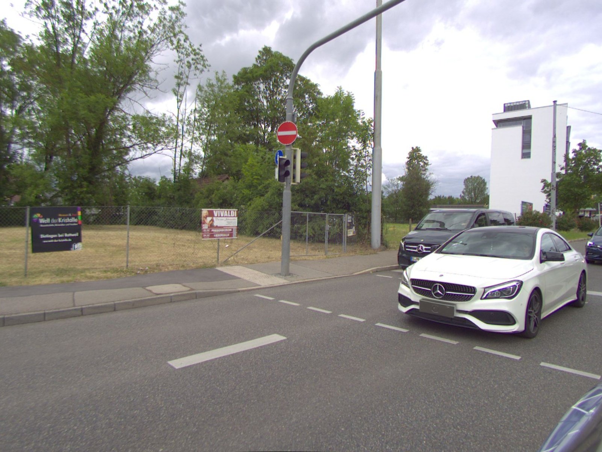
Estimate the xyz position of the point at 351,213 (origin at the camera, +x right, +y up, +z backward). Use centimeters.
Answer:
(210, 51, -1565)

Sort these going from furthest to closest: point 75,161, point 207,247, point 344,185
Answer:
point 75,161 > point 344,185 > point 207,247

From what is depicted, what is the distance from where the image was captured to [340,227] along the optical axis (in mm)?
17227

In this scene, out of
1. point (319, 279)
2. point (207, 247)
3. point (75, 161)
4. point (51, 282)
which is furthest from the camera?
point (75, 161)

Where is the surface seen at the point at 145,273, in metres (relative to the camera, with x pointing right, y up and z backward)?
(-3.70, -1.09, -8.73)

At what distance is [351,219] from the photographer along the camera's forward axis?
1524 cm

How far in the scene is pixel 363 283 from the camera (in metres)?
8.91

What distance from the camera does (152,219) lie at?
2785 centimetres

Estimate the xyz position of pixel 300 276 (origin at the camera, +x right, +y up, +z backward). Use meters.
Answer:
(-0.02, -1.24, -9.53)

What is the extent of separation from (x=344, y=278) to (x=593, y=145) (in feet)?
133

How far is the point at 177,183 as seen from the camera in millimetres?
28202

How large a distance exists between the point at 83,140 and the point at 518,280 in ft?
86.8

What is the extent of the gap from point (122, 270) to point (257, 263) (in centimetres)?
381

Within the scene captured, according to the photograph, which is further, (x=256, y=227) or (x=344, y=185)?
(x=256, y=227)

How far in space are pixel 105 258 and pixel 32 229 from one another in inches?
110

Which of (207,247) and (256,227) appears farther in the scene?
(256,227)

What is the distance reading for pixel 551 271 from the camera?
5479 mm

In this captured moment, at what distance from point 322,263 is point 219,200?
12.0m

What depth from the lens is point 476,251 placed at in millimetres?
5958

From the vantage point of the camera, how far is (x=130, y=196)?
3695 centimetres

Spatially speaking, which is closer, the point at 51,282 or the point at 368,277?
the point at 51,282

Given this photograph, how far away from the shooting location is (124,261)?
404 inches

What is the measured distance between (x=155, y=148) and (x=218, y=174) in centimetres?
590
